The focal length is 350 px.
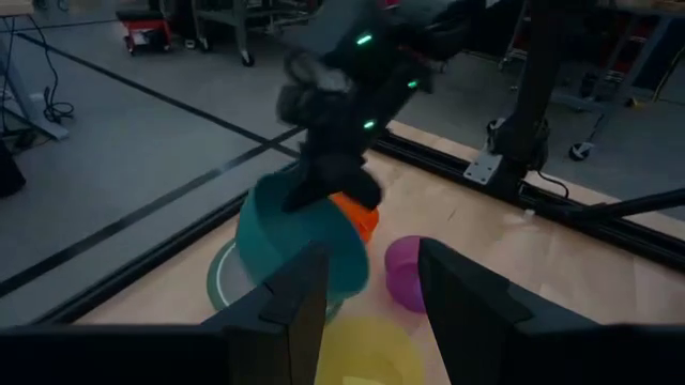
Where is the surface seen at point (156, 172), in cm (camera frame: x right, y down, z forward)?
(-107.4, -13.1, 196.6)

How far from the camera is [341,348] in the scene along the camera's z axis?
16.61 inches

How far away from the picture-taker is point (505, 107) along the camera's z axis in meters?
3.291

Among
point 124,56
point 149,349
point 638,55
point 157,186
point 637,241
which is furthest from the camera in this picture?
point 124,56

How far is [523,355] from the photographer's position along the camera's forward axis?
56 millimetres

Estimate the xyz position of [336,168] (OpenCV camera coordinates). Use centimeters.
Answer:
(-0.8, -2.6, 33.2)

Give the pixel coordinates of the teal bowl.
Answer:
[294,241]

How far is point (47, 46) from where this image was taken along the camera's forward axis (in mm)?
3414

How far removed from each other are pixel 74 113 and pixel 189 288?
8.757 ft

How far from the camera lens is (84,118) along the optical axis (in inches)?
93.28

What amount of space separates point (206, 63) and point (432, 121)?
2343 millimetres

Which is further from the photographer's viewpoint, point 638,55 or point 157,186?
point 638,55

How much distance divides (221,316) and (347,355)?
0.394 metres

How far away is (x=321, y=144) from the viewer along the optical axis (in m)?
0.358

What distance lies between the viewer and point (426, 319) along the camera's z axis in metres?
0.471

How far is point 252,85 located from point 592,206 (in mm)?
3026

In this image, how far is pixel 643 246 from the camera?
2.041 feet

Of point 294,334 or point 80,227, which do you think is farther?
point 80,227
